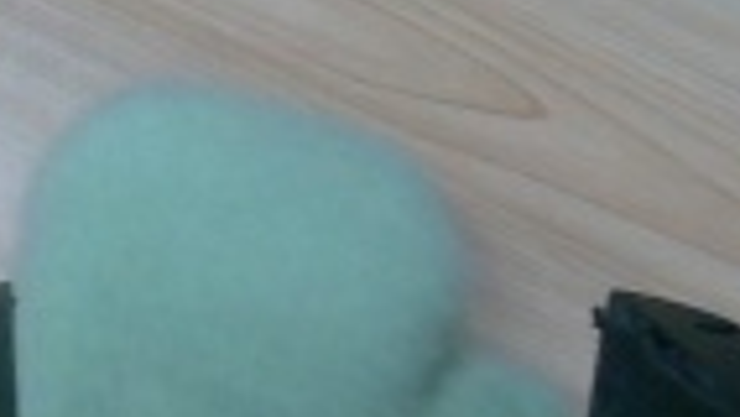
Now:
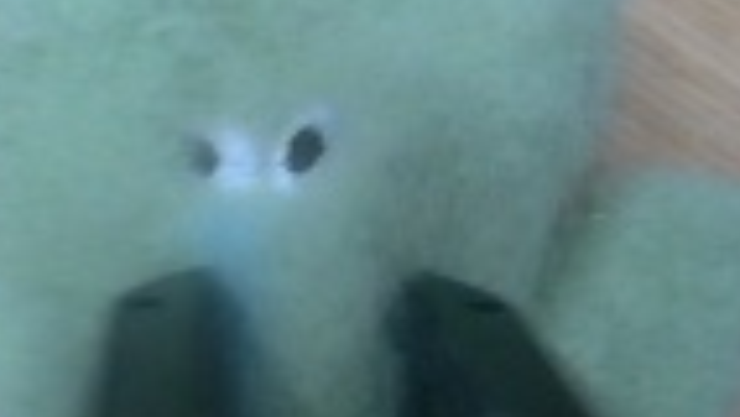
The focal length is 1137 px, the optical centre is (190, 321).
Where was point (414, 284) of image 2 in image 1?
moved
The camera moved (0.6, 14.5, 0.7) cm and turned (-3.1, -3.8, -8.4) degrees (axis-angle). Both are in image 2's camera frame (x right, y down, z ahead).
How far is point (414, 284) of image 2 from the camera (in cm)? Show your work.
In image 1: it moved, so can't triangulate
Depth ≈ 8.9 cm
